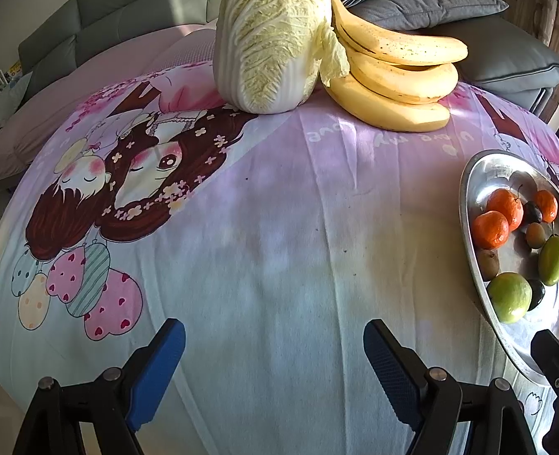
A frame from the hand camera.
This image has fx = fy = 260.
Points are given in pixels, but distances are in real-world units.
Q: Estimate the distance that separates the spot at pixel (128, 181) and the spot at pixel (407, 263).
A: 27.7cm
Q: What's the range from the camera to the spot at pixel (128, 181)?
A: 23.7cm
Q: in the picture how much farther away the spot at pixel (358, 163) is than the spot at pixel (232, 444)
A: 10.5cm
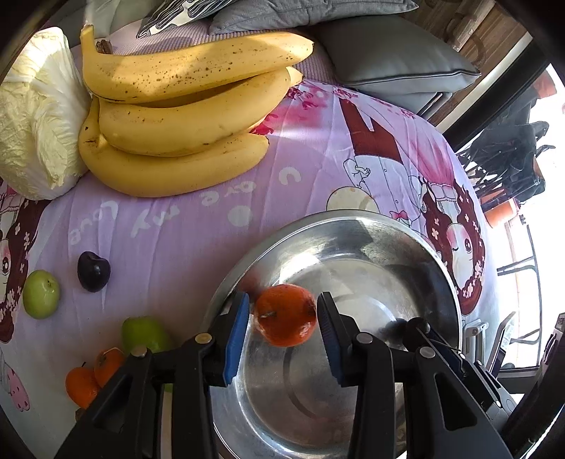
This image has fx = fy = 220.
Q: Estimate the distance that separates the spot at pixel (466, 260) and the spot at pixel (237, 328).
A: 29.6cm
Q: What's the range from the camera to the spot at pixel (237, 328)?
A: 9.0cm
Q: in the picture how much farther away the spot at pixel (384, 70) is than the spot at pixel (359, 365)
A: 18.2cm
